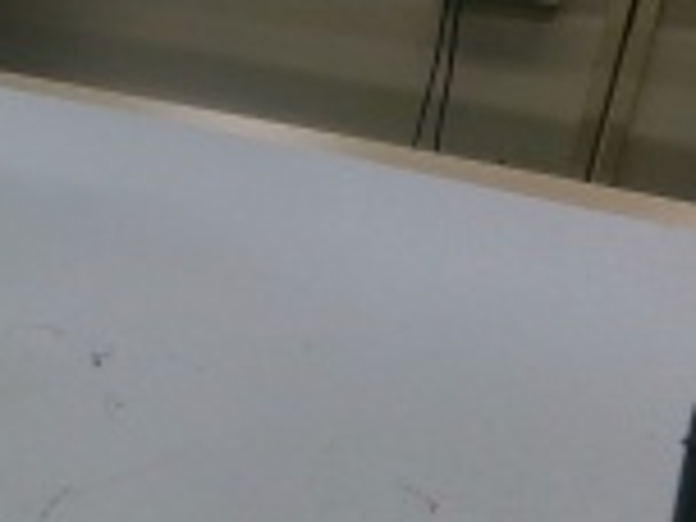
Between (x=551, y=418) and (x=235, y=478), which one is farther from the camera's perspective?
(x=551, y=418)

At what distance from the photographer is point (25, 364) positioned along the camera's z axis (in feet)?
0.892

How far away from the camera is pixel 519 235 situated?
0.410 m

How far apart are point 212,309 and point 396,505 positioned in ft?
0.349

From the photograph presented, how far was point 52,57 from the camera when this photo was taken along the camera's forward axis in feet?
5.554

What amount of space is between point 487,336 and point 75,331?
0.128 m

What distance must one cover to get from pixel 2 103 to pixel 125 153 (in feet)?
0.336

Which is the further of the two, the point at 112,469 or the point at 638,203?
the point at 638,203

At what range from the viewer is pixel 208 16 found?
5.246 feet

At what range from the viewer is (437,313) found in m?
0.335

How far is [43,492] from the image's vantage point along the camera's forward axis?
220mm

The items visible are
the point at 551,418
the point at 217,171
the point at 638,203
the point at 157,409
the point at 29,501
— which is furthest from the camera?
the point at 638,203

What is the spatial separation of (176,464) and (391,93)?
1.376 metres

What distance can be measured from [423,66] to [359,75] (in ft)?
0.311

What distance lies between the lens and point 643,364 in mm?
322

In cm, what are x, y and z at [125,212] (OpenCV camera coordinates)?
(-8.7, -1.9, 38.5)

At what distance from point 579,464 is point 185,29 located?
4.765ft

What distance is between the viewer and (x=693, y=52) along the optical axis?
4.837 feet

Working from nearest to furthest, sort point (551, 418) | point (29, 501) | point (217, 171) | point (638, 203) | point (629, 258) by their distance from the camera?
1. point (29, 501)
2. point (551, 418)
3. point (629, 258)
4. point (217, 171)
5. point (638, 203)

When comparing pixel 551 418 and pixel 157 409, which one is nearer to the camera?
pixel 157 409

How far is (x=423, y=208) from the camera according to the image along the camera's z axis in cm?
42.4

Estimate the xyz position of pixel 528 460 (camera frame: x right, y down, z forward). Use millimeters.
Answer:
(44, 51, 262)

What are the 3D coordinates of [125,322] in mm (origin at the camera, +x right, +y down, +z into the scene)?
(-69, 19, 303)
